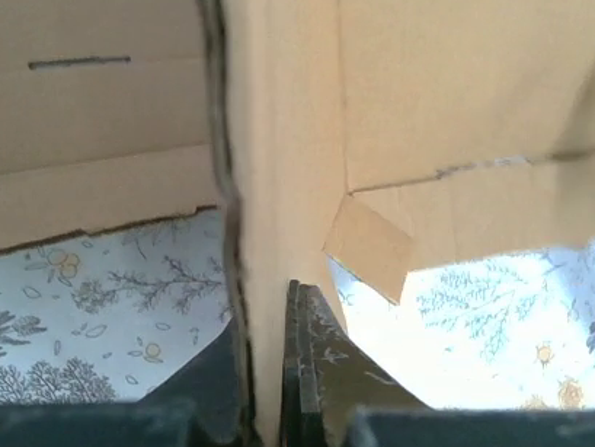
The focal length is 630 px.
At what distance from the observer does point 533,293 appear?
1.552ft

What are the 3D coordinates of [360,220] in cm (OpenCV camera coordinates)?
(3.7, -0.2, 36.6)

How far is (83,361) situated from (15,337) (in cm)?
3.6

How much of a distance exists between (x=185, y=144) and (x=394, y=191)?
0.426 feet

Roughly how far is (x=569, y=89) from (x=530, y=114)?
0.082 feet

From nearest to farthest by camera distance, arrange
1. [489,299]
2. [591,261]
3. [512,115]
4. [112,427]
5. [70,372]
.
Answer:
[112,427], [70,372], [512,115], [489,299], [591,261]

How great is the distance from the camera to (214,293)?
14.43 inches

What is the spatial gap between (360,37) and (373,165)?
8.0 cm

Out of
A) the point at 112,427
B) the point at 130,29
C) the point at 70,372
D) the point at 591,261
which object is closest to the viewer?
the point at 112,427

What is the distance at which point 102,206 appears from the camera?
0.346 metres

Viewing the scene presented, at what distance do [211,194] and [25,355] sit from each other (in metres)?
0.136

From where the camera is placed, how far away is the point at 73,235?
0.342 meters

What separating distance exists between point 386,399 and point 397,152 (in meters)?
0.283

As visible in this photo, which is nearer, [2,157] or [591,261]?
[2,157]

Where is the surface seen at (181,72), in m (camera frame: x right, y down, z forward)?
(-0.074, -0.096, 0.397)

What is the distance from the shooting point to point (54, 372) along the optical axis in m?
0.318

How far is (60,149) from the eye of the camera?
350 mm

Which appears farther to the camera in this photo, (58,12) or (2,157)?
(58,12)

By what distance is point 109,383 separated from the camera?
12.89 inches

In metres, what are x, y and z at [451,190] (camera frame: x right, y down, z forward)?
(0.093, -0.020, 0.374)

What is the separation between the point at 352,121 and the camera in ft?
1.084

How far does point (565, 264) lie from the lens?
19.59 inches

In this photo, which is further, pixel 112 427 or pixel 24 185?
pixel 24 185
